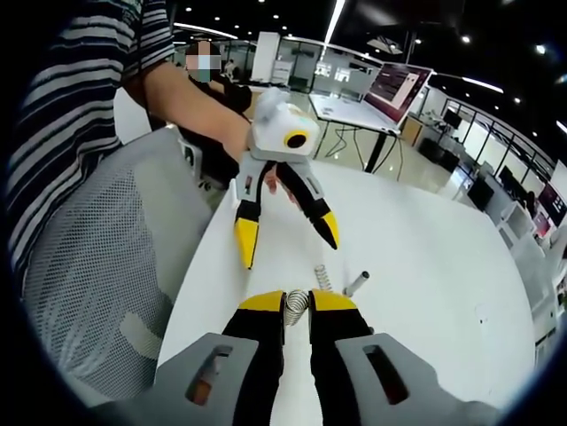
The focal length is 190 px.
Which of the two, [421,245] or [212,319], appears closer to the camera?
[212,319]

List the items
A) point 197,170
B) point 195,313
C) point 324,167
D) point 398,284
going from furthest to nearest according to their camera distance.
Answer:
point 197,170, point 324,167, point 398,284, point 195,313

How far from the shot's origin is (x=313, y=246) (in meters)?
0.302

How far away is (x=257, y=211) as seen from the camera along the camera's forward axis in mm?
194

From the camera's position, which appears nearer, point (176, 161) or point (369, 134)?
point (176, 161)

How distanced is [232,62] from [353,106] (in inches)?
193.69

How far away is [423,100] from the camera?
143.05 inches

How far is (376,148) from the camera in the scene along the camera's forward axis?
73.5 centimetres

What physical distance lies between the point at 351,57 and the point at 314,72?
1155 mm

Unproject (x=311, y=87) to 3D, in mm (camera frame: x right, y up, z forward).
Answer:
(537, 3228, 4190)

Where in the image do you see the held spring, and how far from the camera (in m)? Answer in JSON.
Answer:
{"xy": [297, 306], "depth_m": 0.113}

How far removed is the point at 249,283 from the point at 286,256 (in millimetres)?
71

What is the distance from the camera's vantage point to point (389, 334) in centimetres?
19.8

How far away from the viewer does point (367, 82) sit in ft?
12.725

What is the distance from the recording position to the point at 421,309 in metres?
0.228

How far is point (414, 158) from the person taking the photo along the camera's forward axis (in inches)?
136.49

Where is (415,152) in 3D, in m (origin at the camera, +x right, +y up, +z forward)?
(3.134, 1.452, 3.835)

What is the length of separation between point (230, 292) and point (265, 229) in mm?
125
